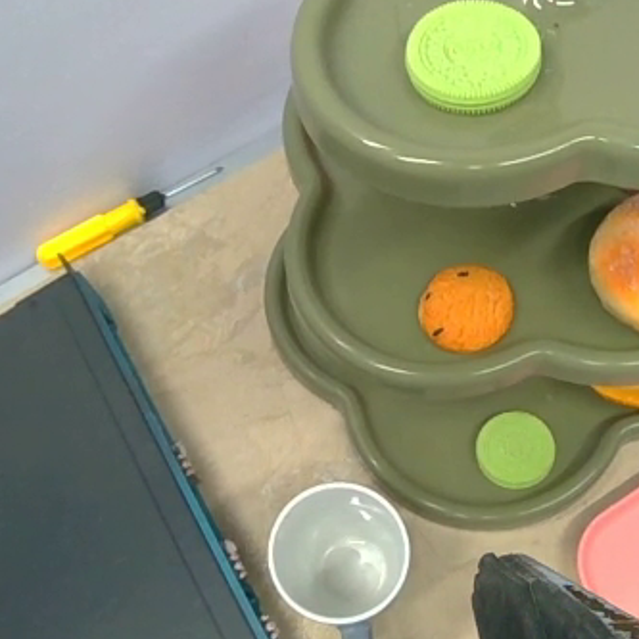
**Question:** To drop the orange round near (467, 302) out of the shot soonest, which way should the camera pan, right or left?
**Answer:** Left.

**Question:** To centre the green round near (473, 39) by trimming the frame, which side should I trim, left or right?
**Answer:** Left.

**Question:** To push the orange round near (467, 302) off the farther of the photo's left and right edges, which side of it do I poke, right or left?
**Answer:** Right.

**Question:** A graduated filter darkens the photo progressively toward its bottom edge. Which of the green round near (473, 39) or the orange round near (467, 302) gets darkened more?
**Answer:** The orange round.

